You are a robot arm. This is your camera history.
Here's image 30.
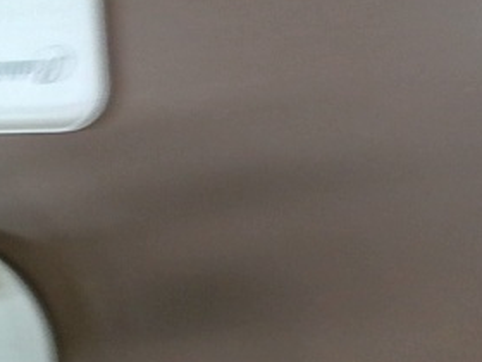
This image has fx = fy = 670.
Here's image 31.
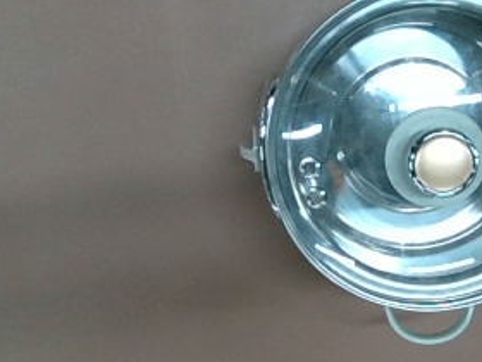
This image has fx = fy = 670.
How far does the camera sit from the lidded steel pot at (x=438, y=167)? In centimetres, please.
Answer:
41.9 centimeters
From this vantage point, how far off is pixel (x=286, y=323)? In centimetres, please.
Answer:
64.0 centimeters
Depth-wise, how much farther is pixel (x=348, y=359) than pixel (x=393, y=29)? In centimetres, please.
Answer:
11.9 centimeters
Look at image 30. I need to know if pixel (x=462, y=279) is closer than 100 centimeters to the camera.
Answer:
Yep
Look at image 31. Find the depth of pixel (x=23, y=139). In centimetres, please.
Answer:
64.0 centimeters
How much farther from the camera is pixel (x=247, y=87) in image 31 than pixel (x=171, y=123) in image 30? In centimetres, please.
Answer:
11.5 centimeters
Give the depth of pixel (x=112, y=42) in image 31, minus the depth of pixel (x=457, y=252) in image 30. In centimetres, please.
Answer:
16.2 centimeters
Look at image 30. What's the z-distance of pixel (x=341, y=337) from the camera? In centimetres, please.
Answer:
48.4 centimeters
